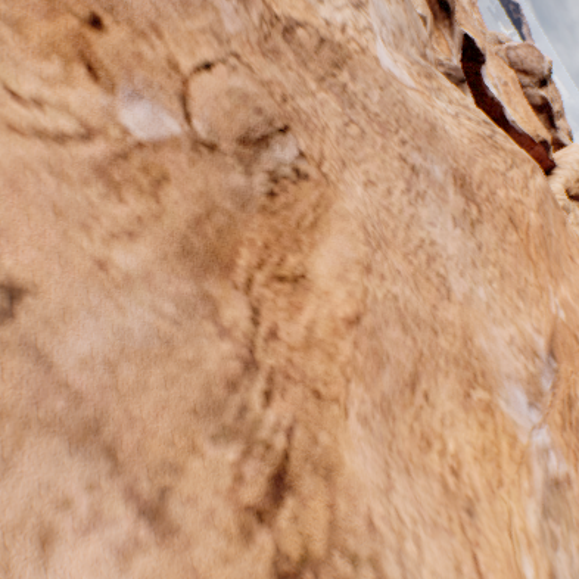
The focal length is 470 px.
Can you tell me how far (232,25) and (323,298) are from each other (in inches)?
135

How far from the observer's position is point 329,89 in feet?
21.7

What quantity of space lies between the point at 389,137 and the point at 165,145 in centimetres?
416

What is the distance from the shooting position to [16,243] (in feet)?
9.48

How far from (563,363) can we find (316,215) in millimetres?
5325

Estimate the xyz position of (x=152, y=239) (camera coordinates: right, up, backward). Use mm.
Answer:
(-1162, 450, -4029)

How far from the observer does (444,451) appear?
5.71 metres

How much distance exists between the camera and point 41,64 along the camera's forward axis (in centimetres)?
354

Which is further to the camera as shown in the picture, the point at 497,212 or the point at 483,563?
the point at 497,212

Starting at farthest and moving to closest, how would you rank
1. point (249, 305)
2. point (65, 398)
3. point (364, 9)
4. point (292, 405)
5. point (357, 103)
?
point (364, 9), point (357, 103), point (249, 305), point (292, 405), point (65, 398)

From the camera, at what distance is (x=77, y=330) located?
315 centimetres

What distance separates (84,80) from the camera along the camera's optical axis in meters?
3.84

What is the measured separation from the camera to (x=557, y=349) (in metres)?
8.03

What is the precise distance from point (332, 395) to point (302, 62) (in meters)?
4.58

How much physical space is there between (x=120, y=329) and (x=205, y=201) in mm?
1723

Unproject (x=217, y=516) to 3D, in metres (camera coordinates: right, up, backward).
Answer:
(-0.51, -1.59, -3.58)

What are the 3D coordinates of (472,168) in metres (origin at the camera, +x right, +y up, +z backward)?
(3.45, 2.31, -8.59)

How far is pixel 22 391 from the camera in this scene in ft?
8.88

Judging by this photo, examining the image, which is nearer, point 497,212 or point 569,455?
point 569,455

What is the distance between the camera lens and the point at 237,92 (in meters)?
5.26

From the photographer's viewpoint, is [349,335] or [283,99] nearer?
[349,335]

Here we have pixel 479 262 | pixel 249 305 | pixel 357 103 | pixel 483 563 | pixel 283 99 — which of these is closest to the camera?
pixel 249 305

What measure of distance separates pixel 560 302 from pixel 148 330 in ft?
26.6
